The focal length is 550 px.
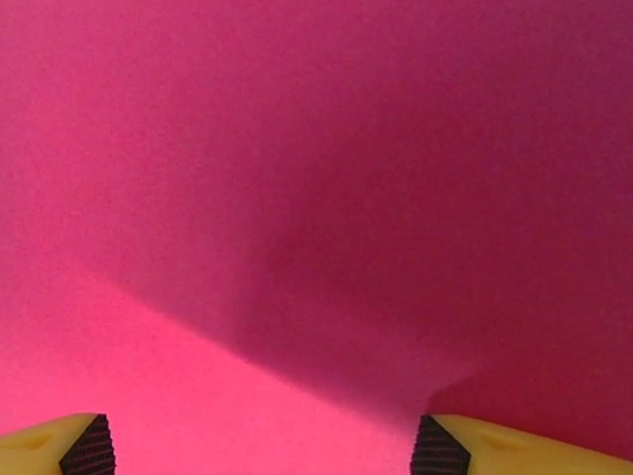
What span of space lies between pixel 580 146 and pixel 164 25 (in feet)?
0.234

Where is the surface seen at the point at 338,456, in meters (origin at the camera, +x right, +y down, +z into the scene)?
(0.004, 0.041, 0.104)

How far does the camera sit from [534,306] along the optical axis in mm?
83

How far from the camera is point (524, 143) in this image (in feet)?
0.259

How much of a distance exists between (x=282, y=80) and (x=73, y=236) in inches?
2.45

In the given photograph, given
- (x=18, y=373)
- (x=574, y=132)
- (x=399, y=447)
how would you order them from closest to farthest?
1. (x=574, y=132)
2. (x=399, y=447)
3. (x=18, y=373)

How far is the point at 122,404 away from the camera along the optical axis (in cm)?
12.5

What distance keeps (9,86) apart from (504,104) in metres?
0.104

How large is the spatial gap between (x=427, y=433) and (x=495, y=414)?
0.44 inches

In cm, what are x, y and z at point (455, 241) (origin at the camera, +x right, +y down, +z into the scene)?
(2.1, 0.1, 8.6)

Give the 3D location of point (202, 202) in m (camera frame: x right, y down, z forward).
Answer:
(-0.022, -0.007, 0.103)

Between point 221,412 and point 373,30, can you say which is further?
point 221,412

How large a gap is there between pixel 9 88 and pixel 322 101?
0.253 feet

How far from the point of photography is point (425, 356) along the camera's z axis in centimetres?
9.2

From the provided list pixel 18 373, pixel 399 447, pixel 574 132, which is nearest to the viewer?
pixel 574 132

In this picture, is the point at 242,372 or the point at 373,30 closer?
the point at 373,30

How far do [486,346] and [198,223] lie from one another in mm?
55

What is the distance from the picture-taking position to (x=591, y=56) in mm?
73

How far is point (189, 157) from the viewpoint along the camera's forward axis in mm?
102

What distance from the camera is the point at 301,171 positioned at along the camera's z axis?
94mm

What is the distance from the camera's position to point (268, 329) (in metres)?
0.104

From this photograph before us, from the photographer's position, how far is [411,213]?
8.7cm
